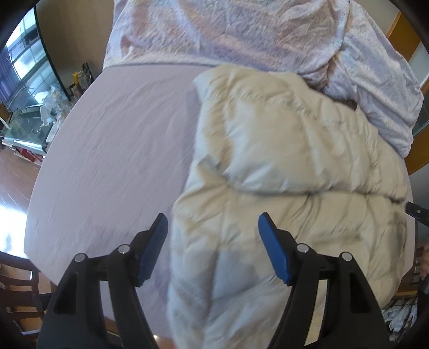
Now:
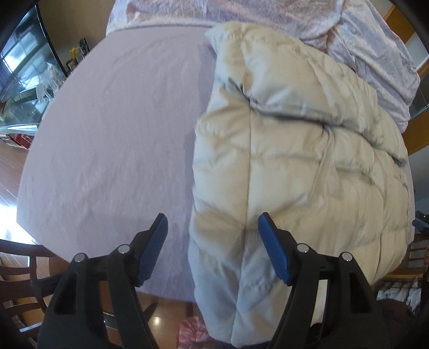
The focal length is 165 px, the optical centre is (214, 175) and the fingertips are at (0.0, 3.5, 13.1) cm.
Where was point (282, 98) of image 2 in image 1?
[261, 176]
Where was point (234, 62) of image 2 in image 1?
[213, 132]
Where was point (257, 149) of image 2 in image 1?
[227, 234]
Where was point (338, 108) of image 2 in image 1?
[327, 174]
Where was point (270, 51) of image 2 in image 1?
[256, 113]
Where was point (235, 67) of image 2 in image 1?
[213, 140]
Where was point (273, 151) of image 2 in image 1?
[243, 235]
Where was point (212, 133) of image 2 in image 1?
[186, 216]
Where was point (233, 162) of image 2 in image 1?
[203, 249]
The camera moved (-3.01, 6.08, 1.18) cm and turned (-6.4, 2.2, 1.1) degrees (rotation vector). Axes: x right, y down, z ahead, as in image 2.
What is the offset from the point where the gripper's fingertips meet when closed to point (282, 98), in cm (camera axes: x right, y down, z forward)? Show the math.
Match in image 1: (261, 176)
Lens distortion: too large to triangulate
Depth by eye ≈ 14.4 cm
Right of the camera ≈ 6.8 cm
Down from the camera ≈ -7.7 cm
Offset = (right, down, depth) - fingertips = (6.8, -7.7, 14.4) - (0.0, 3.5, 13.1) = (6.8, -11.2, 1.3) cm
If I closed now, would that point be between the fingertips? no
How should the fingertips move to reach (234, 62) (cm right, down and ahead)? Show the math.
Match in image 1: (213, 132)
Lens distortion: too large to triangulate
Depth by eye ≈ 15.4 cm
Right of the camera ≈ 2.2 cm
Down from the camera ≈ -12.8 cm
Offset = (right, down, depth) - fingertips = (2.2, -12.8, 15.4) - (0.0, 3.5, 13.1) = (2.2, -16.3, 2.3) cm
If I closed now, would that point be between the fingertips? no
